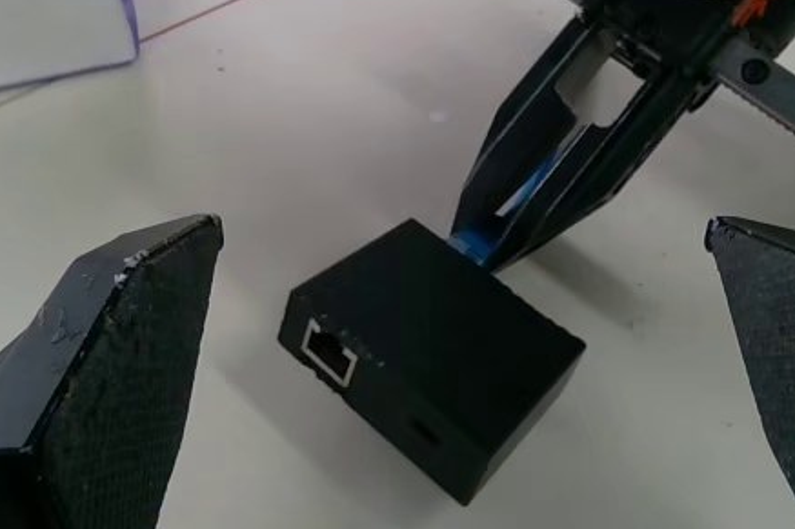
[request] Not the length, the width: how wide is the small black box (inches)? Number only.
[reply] 2.2
